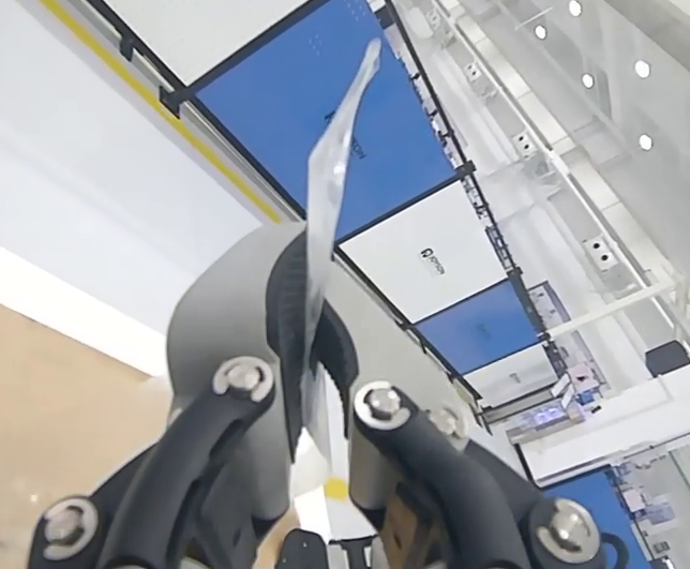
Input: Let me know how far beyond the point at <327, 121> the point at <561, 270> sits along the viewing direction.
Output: ~3.72 m
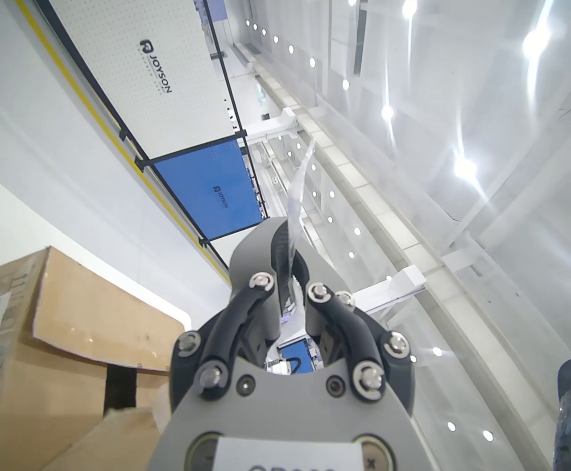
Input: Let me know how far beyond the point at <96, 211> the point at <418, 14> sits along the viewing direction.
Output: ~1.58 m
